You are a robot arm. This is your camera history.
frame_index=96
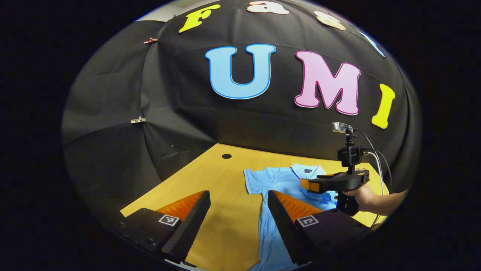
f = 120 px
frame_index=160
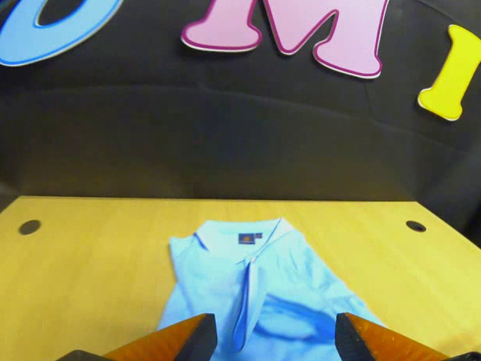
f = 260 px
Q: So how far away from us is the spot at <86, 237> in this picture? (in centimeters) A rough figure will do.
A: About 35 cm.
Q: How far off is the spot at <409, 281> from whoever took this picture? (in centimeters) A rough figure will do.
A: About 29 cm.
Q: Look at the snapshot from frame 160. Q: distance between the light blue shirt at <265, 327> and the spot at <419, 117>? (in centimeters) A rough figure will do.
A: About 53 cm.
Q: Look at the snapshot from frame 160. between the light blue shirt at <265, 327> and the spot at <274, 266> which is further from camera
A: The spot at <274, 266>.
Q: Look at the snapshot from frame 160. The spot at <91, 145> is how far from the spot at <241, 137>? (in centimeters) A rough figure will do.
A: About 28 cm.
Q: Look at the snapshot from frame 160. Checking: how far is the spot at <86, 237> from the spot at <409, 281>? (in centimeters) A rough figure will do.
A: About 51 cm.
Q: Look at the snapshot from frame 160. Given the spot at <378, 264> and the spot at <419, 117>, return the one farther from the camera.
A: The spot at <419, 117>.
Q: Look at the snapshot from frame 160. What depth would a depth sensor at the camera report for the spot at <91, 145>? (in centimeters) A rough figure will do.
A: About 41 cm.
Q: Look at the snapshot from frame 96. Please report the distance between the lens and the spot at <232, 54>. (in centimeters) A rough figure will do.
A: About 44 cm.
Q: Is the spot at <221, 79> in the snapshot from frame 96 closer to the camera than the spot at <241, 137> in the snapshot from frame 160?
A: No.
